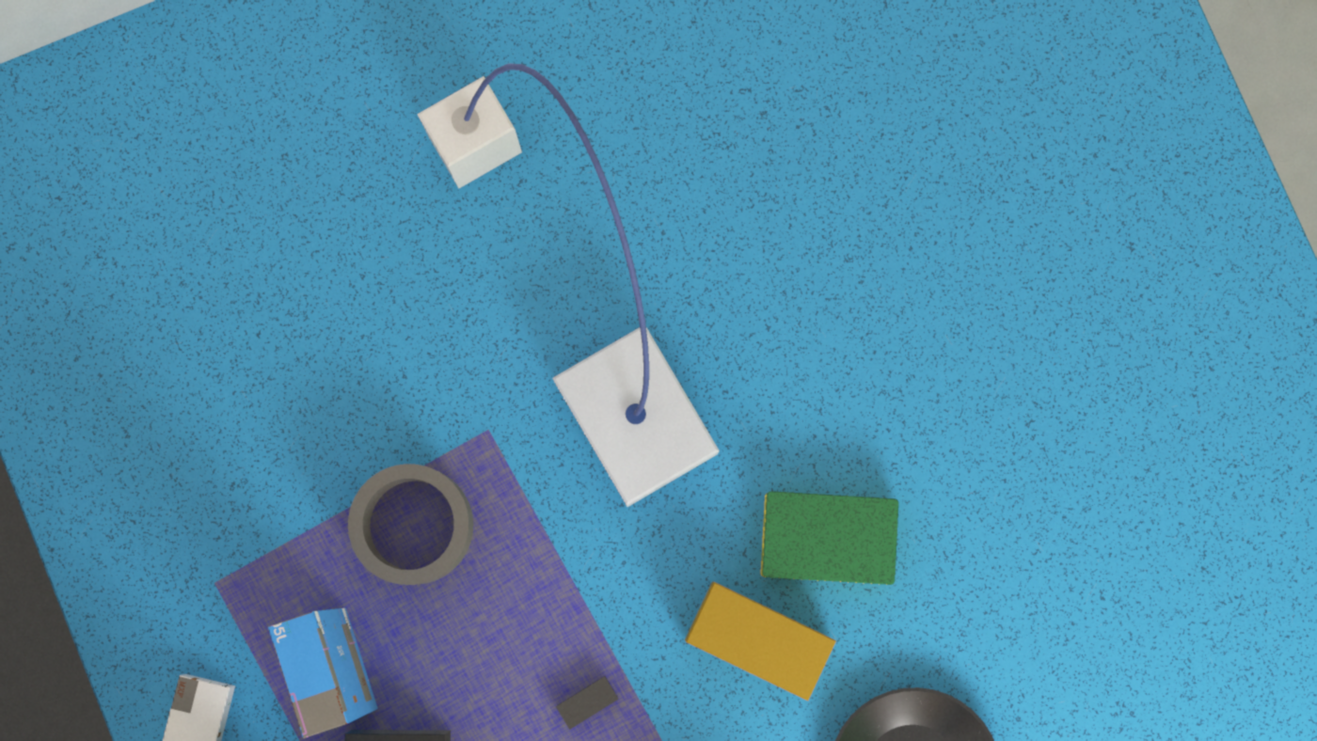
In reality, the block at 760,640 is 0.2 feet wide.
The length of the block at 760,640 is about 0.4 feet.
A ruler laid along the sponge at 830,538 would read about 0.4 feet.
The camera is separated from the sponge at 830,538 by 5.7 feet.
